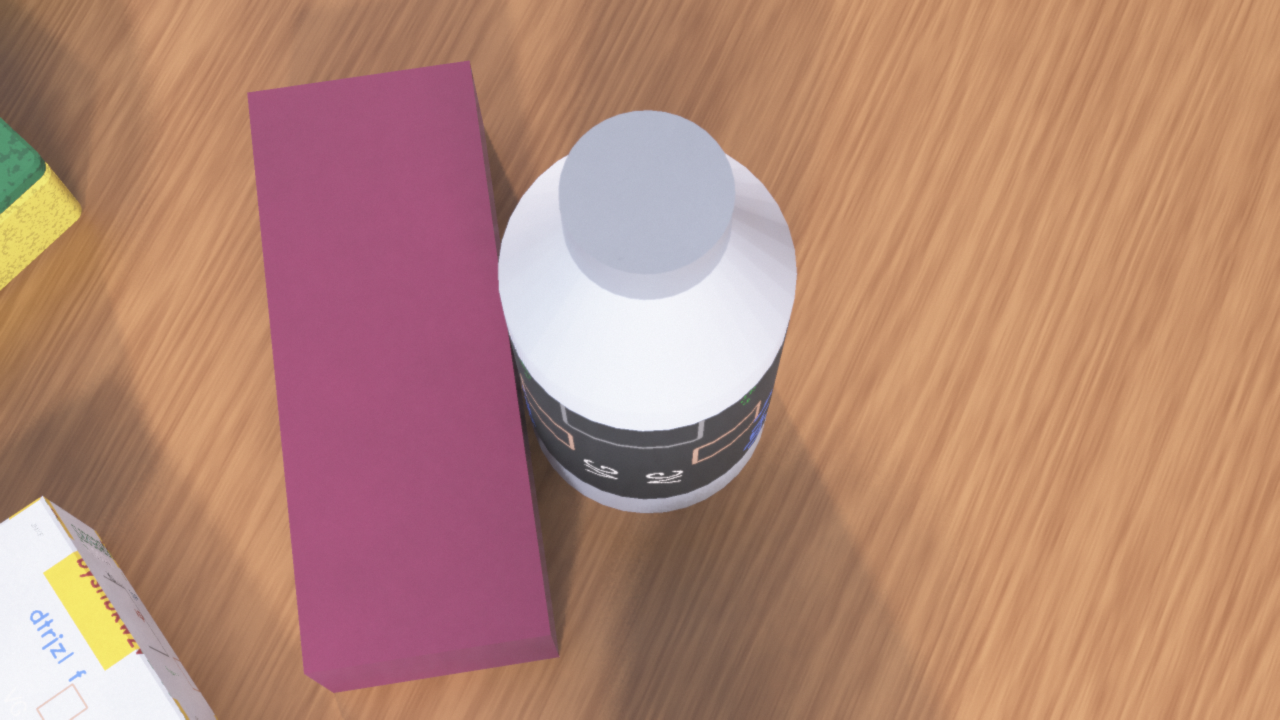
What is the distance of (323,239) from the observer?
1.263 feet

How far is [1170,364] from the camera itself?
41.1cm

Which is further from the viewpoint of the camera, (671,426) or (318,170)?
(318,170)

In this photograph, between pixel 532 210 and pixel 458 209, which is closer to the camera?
pixel 532 210

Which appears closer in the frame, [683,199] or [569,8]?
[683,199]

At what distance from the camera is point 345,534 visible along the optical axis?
365 millimetres

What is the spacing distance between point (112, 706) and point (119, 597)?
1.13 inches

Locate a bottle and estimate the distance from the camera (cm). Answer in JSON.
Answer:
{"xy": [647, 311], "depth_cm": 30.3}

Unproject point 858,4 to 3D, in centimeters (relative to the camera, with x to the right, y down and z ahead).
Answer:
(5.6, -9.1, 44.1)

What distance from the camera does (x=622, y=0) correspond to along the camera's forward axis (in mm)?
441

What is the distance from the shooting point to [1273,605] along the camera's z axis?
39.4cm

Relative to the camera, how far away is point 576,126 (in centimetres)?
43.1

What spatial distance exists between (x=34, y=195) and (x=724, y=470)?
0.172 m

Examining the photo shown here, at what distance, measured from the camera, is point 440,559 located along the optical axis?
36.3 cm

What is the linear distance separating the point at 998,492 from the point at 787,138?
0.335 feet

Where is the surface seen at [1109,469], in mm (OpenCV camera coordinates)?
(110, 26, 404)

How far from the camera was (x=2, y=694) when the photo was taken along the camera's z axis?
0.351 meters

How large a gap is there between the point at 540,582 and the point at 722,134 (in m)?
0.131
